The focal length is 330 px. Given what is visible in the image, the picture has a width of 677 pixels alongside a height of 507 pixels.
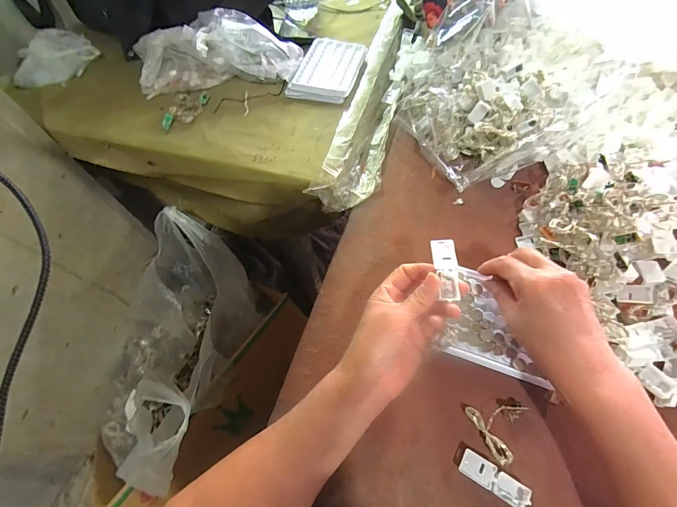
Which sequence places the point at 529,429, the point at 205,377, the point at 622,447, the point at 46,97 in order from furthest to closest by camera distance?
the point at 46,97, the point at 205,377, the point at 529,429, the point at 622,447

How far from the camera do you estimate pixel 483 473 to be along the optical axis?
0.939 ft

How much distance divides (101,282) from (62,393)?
0.214m

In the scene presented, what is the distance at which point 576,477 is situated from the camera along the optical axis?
290 millimetres

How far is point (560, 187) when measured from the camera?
390mm

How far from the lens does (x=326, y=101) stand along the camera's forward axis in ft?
1.662

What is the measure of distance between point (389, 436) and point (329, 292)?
0.158 meters

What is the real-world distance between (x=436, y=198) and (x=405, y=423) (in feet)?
0.913

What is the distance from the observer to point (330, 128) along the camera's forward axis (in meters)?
0.477

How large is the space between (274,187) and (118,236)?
45.6 centimetres

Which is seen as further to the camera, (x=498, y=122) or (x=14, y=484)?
(x=14, y=484)

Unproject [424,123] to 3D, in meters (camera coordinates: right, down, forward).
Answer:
(0.125, -0.190, 0.485)

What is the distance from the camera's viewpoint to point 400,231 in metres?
0.421

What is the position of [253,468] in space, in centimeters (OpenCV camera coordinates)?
(-6.6, 16.7, 26.1)

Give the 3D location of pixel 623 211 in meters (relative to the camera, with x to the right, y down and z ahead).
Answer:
(0.290, -0.043, 0.341)

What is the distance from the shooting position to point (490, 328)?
1.111 feet

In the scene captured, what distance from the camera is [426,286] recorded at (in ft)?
0.947

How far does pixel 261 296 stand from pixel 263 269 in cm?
13.8

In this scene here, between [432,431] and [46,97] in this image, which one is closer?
[432,431]

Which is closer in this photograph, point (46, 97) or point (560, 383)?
point (560, 383)

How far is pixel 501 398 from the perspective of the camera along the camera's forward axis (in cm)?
32.2

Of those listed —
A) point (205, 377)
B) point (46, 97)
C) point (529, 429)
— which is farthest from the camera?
point (46, 97)

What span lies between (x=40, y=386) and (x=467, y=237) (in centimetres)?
75.6
